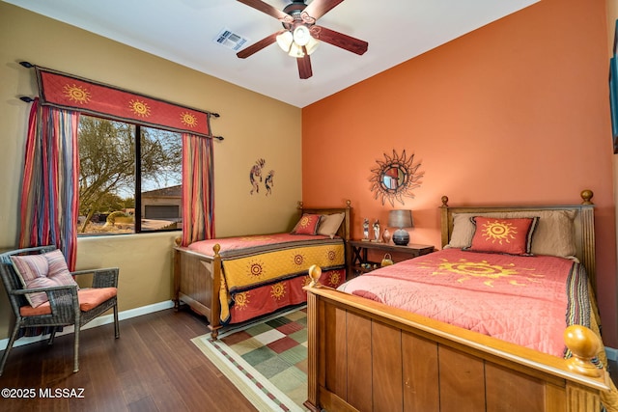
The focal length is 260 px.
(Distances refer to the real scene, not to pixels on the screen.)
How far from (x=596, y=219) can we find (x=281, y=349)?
2795 mm

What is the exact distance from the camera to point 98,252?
271cm

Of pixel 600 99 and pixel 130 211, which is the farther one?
pixel 130 211

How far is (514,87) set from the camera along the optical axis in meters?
2.52

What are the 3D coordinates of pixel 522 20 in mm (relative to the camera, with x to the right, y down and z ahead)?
(2015, -1746, 2480)

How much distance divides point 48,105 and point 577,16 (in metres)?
4.69

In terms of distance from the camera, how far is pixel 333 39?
2.25 metres

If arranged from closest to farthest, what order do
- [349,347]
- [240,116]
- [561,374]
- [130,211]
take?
[561,374], [349,347], [130,211], [240,116]

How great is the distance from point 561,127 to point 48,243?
466 cm

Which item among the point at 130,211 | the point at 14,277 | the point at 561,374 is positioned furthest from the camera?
the point at 130,211

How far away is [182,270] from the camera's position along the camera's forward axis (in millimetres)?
3084

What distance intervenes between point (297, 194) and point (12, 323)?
3.60 m

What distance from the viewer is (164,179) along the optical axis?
131 inches

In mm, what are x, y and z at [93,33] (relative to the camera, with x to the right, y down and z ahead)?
(-2225, -1782, 2715)

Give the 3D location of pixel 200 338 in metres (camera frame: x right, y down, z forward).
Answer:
(-1.00, 1.22, 2.43)

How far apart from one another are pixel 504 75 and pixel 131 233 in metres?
4.27

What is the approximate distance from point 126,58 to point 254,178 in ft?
6.70

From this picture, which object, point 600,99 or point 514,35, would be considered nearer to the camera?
point 600,99

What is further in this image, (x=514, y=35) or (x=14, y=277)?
(x=514, y=35)

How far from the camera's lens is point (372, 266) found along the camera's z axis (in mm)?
3502

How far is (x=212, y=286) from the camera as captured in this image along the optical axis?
243cm

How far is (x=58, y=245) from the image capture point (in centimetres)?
243

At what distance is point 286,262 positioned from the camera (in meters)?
2.96
